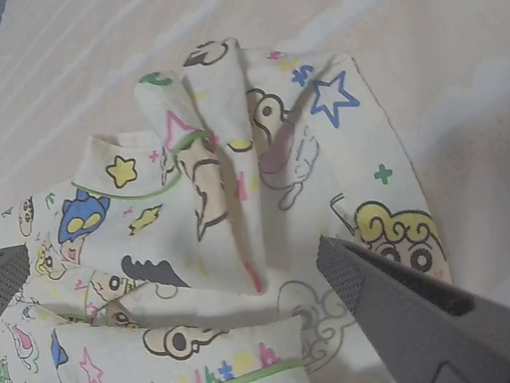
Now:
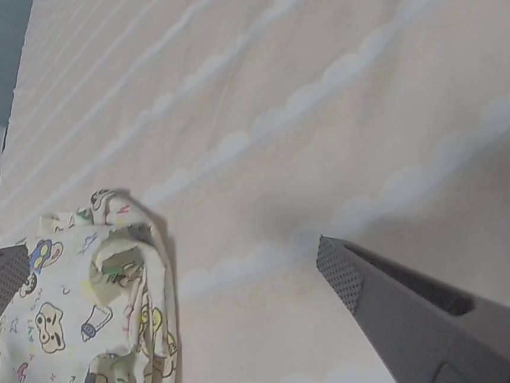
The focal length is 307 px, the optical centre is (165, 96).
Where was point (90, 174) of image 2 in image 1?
[57, 138]
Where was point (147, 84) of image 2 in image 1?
[118, 44]
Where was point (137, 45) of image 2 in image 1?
[112, 5]
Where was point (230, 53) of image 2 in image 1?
[205, 10]
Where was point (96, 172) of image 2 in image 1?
[62, 136]
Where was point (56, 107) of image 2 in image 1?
[30, 71]
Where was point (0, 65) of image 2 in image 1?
out of view
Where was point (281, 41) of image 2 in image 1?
out of view
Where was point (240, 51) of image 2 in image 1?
[215, 8]
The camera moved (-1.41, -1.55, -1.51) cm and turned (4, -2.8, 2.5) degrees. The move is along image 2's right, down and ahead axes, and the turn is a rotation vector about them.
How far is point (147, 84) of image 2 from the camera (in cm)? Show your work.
Match in image 1: (118, 44)
Lens distortion: small
Corrected for the turn = (118, 44) rotated by (-4, 2.8, -2.5) degrees = (132, 68)
Shift in y = 68 - 84 = -16 px
Pixels from centre = 68 - 96 = -28 px
Depth = (focal length * move down - pixels from centre * move ahead) / shift = (307 * (-1.55) - (-28) * (-1.51)) / (-16) = (-475.85 - 42.28) / (-16) = -518.13 / (-16) = 32.4 cm
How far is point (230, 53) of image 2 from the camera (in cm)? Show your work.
Match in image 1: (205, 10)
Lens distortion: small
Corrected for the turn = (205, 10) rotated by (-4, 2.8, -2.5) degrees = (216, 30)
Shift in y = 30 - 53 = -23 px
Pixels from centre = 30 - 96 = -66 px
Depth = (focal length * move down - pixels from centre * move ahead) / shift = (307 * (-1.55) - (-66) * (-1.51)) / (-23) = (-475.85 - 99.66) / (-23) = -575.51 / (-23) = 25.0 cm
